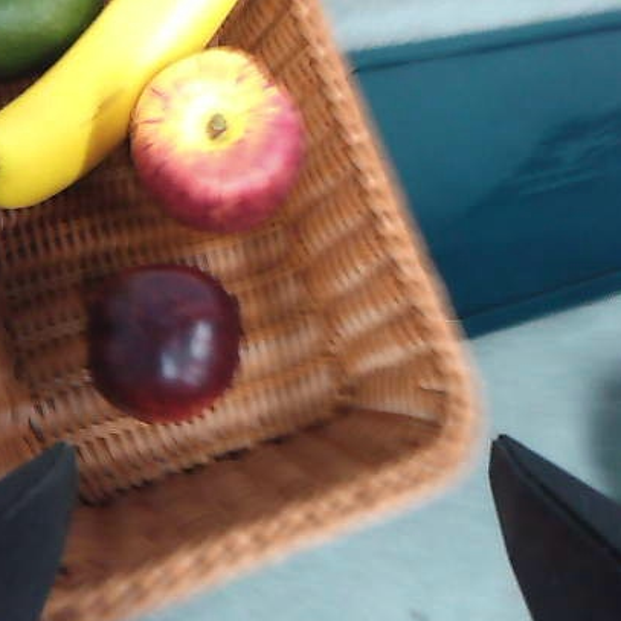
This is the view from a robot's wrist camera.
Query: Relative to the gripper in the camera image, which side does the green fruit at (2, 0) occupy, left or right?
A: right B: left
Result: B
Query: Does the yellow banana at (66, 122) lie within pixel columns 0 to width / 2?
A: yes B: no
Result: A
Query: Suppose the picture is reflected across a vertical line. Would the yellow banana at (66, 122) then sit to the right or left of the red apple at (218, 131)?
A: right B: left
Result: A
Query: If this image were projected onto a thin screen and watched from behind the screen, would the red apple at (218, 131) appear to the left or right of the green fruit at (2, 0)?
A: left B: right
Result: A
